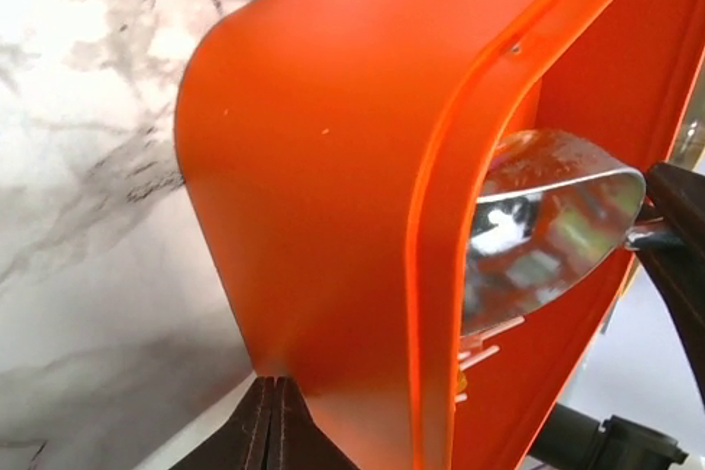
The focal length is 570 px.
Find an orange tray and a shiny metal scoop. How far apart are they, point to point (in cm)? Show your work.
Orange tray: pixel (348, 104), depth: about 8.4 cm
Shiny metal scoop: pixel (560, 204), depth: about 15.5 cm
Offset across the image: about 6.4 cm
Depth offset = 15.5 - 8.4 = 7.1 cm
Straight-line distance = sqrt(offset across the image^2 + depth offset^2) = sqrt(6.4^2 + 7.1^2) = 9.6 cm
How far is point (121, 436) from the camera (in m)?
0.127
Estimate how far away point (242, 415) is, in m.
0.112
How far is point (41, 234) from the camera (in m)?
0.093
